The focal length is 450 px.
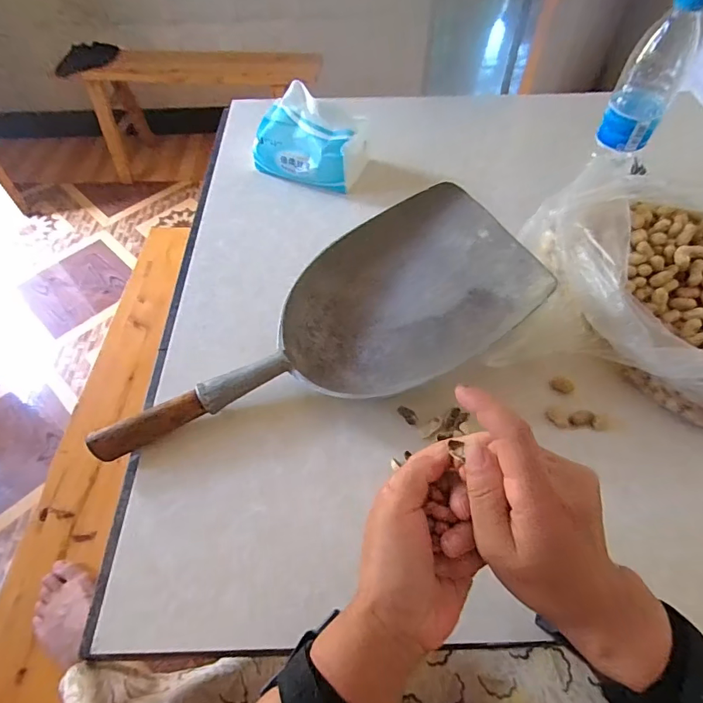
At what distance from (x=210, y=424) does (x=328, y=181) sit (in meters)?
0.35

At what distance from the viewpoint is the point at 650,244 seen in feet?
1.43

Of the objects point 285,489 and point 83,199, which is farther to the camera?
point 83,199

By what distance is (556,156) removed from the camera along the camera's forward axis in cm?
64.9

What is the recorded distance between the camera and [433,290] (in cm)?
46.2

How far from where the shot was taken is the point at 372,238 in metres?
0.48

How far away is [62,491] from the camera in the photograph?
0.70 meters

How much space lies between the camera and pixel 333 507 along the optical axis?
38.0 centimetres

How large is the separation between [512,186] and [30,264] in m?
2.16

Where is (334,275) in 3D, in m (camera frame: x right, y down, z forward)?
(-0.018, -0.082, 0.478)

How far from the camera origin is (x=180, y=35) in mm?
1591

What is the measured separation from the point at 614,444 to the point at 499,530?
0.740 feet

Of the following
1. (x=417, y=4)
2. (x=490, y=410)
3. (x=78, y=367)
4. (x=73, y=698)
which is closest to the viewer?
(x=490, y=410)

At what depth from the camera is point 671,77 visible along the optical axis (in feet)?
1.64

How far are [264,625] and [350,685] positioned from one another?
0.412 ft

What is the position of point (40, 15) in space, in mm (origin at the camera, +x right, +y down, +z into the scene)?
(-1086, -1174, 1556)

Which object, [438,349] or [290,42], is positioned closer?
[438,349]

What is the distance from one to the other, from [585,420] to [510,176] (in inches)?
15.72

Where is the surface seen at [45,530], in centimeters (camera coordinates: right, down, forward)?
(-46.2, 27.0, 67.2)

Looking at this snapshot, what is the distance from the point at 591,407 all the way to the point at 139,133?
176.2cm

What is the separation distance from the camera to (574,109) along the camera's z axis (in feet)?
2.22

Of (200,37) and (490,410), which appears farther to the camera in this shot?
(200,37)

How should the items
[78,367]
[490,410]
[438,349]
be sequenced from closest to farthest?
[490,410], [438,349], [78,367]
